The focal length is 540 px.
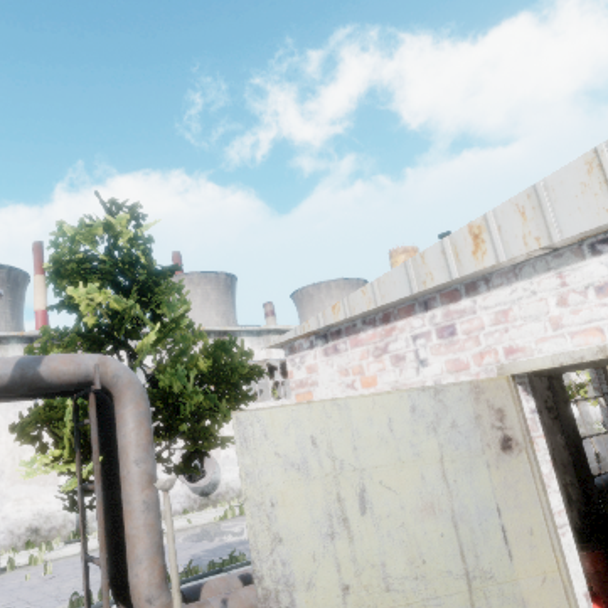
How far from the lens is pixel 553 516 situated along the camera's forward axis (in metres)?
5.47

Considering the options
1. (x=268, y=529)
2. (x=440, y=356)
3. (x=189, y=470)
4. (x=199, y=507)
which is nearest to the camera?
(x=268, y=529)

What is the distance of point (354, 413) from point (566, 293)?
2.20 metres

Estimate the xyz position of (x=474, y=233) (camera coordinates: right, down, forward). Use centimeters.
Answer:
(165, -71, 570)

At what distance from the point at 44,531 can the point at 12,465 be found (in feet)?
11.1

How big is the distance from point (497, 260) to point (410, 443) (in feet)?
6.38

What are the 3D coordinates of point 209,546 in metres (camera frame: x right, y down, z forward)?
(-3.54, 8.83, 19.66)

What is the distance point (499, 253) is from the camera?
550 centimetres

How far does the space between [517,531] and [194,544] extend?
58.1 feet

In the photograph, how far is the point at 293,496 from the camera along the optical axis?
4.68m

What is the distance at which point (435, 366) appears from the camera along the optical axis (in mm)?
6370

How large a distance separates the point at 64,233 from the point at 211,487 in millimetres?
21549

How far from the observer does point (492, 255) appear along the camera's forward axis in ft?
18.2

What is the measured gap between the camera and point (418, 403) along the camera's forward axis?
5.27 metres

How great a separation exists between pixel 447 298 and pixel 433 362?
2.43 ft

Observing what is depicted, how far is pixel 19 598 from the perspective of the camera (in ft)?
49.7

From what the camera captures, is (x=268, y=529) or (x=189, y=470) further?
(x=189, y=470)

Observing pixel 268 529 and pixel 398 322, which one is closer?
pixel 268 529

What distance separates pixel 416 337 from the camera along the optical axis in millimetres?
6559

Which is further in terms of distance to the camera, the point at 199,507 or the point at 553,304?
the point at 199,507

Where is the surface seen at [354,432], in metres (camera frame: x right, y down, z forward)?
(0.41, 1.14, 5.00)

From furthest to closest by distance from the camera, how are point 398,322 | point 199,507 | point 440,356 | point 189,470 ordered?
point 199,507, point 189,470, point 398,322, point 440,356

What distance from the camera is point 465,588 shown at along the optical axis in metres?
4.96
